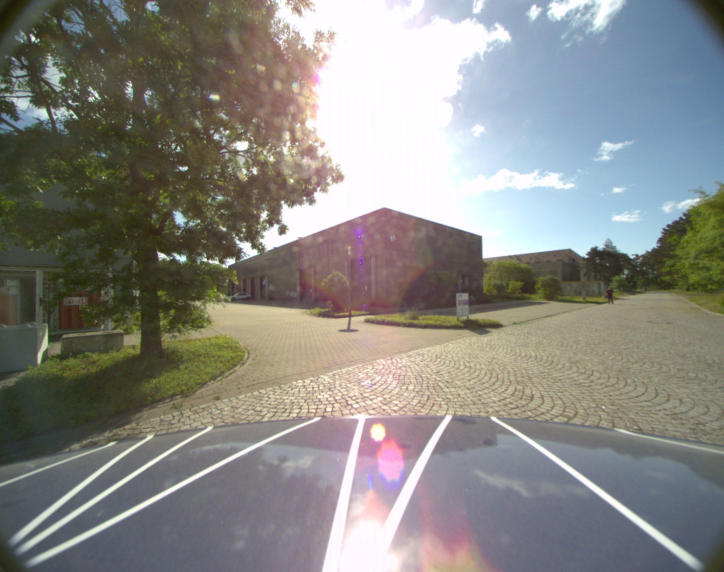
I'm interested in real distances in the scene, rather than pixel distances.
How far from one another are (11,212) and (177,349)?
4.30 m

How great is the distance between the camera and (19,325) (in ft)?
25.2

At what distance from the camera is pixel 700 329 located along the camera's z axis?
32.8 feet

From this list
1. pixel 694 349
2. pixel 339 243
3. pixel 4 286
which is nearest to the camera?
pixel 694 349

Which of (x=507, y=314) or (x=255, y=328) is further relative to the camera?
(x=507, y=314)

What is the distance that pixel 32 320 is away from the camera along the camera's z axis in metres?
8.48

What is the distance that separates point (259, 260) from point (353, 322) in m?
7.97

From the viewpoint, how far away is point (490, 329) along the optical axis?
10.1 m

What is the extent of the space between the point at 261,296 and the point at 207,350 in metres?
53.0

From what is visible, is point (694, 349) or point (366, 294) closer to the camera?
point (694, 349)

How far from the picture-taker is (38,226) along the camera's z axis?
5.41 meters

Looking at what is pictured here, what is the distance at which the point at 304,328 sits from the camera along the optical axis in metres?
11.3

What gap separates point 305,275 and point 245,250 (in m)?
36.7

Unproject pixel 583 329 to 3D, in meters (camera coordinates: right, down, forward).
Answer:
(8.88, 1.62, 10.28)

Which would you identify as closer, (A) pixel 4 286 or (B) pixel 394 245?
(A) pixel 4 286

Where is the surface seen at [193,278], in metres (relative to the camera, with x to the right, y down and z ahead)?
(-3.88, -0.24, 5.80)

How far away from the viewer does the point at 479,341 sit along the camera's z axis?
7.99 metres

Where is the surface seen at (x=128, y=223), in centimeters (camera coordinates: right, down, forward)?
(-388, -108, 420)

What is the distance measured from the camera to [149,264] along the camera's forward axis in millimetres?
4943

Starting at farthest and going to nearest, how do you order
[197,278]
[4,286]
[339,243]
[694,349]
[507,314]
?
[339,243], [507,314], [4,286], [694,349], [197,278]

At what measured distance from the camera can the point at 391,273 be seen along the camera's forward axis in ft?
92.3

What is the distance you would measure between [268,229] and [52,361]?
5983mm

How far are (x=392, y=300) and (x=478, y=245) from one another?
2375cm
